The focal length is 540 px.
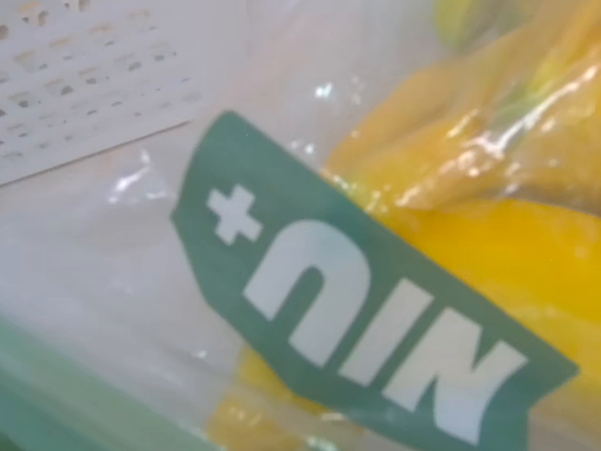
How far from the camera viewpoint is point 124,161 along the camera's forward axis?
20.4 centimetres

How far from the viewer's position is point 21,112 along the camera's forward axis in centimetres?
16.7

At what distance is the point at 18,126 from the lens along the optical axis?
0.175 meters

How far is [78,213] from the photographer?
200 mm

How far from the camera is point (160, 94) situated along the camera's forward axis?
178 mm

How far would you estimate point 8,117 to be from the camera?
0.167 metres
